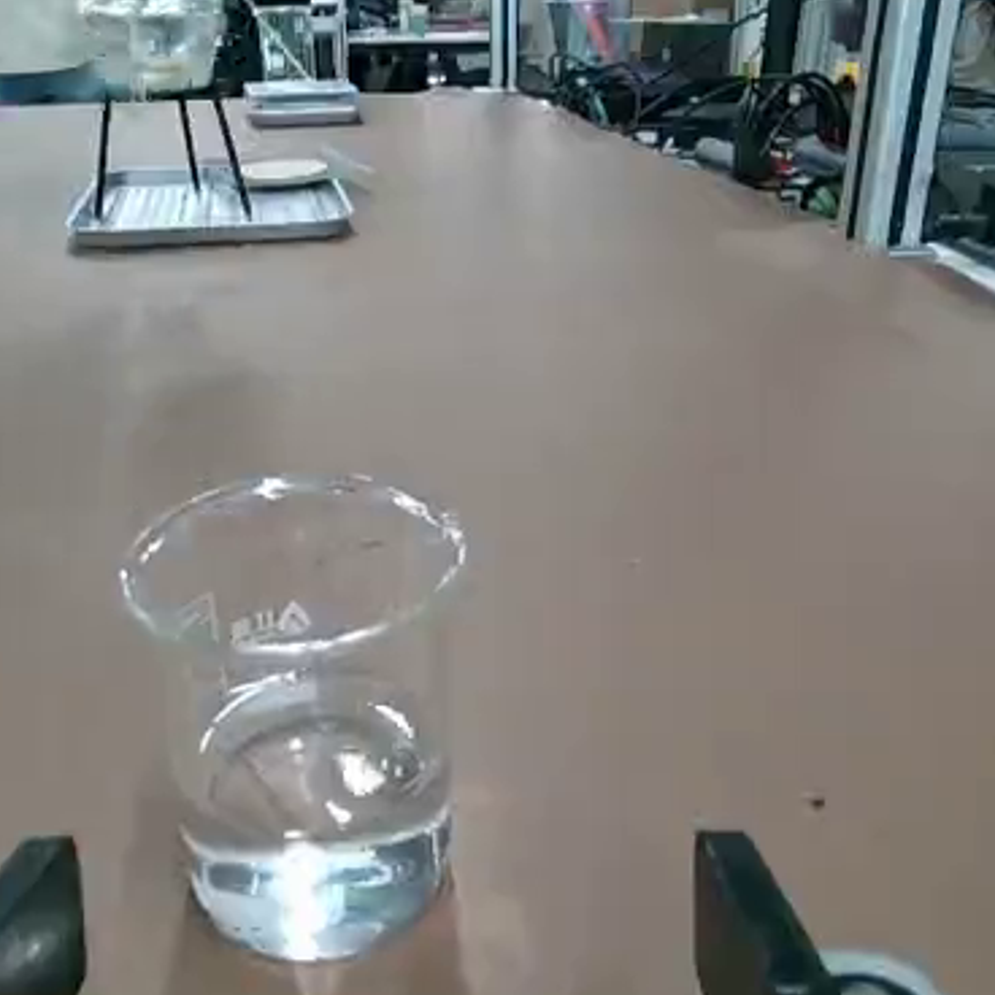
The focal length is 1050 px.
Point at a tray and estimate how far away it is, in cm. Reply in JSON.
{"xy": [285, 212], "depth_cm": 77.5}
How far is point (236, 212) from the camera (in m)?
0.779
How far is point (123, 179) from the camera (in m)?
0.903
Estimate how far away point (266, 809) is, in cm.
18.8
